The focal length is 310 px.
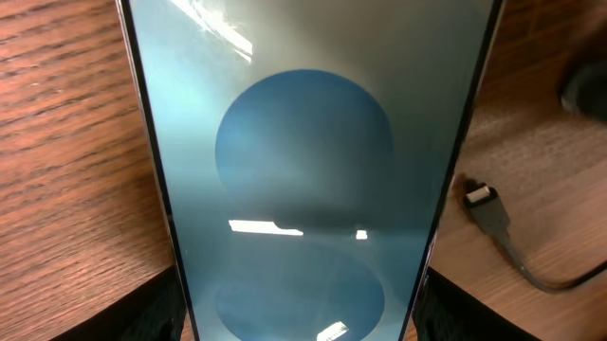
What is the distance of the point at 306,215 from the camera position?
2.98 inches

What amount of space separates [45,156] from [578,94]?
0.540 feet

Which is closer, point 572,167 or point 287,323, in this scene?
point 287,323

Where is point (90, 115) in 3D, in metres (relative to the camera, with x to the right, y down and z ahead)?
(-0.049, -0.013, 0.069)

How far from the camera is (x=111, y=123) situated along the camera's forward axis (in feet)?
0.235

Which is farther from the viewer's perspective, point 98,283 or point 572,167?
point 572,167

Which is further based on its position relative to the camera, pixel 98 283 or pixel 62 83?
pixel 98 283

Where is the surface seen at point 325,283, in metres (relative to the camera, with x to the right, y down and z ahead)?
(0.006, 0.032, 0.086)

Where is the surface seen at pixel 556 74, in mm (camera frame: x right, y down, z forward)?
(91, -35, 109)

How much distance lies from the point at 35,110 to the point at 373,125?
7.3 cm

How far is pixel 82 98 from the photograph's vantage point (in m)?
0.067

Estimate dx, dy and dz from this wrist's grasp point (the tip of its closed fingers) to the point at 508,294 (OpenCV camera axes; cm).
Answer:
(12.4, 4.0, 8.7)

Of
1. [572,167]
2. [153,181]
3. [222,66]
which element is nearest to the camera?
[222,66]

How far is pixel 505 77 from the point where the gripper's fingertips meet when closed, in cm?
9.5

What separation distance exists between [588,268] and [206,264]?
0.250 m

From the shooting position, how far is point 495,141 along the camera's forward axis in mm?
116

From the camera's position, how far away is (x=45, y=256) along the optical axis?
3.22 inches

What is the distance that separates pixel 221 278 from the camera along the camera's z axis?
0.085 m

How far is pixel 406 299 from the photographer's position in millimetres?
91

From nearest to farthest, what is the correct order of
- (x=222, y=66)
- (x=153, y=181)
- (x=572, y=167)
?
(x=222, y=66) → (x=153, y=181) → (x=572, y=167)

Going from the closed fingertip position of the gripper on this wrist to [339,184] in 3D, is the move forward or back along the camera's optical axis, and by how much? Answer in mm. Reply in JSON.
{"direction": "back", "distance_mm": 23}

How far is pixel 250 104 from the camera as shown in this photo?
0.064m

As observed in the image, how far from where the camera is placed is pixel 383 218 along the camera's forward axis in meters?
0.077

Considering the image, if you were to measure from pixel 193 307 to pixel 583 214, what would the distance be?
20.0 cm

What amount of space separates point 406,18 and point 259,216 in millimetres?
53

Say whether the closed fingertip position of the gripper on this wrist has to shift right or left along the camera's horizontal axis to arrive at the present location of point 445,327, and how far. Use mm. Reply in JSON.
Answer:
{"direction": "right", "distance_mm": 36}
